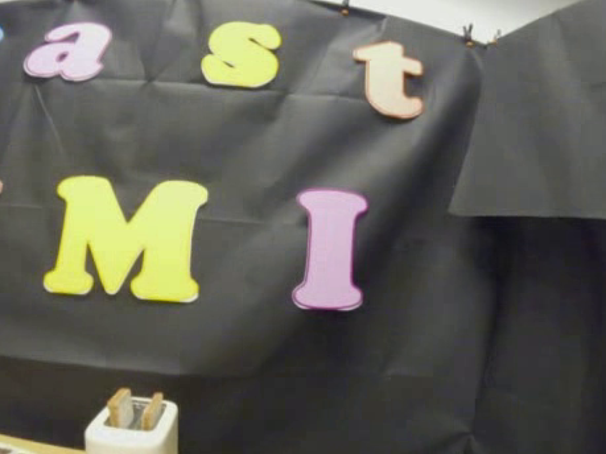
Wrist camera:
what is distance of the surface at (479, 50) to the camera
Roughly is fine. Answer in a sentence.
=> The surface at (479, 50) appears at a camera distance of 132cm.
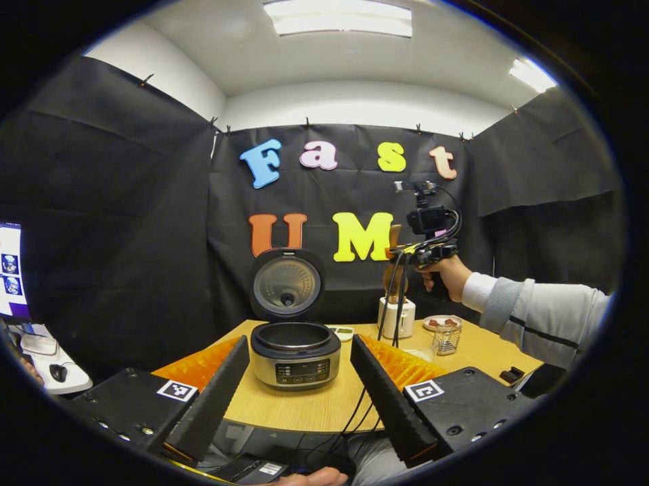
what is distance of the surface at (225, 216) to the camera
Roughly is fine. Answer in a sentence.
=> The surface at (225, 216) appears at a camera distance of 109cm.
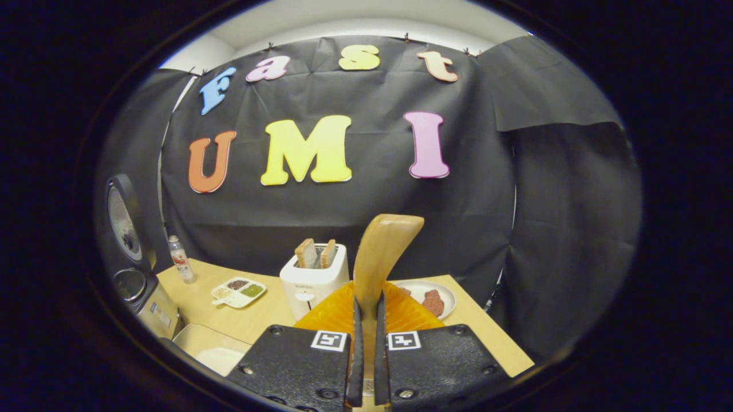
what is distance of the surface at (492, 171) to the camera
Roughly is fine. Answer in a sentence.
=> The surface at (492, 171) appears at a camera distance of 66cm.
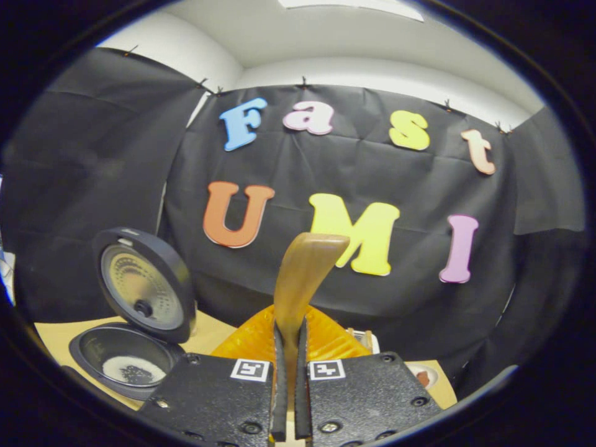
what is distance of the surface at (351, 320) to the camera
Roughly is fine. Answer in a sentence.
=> The surface at (351, 320) appears at a camera distance of 67cm.
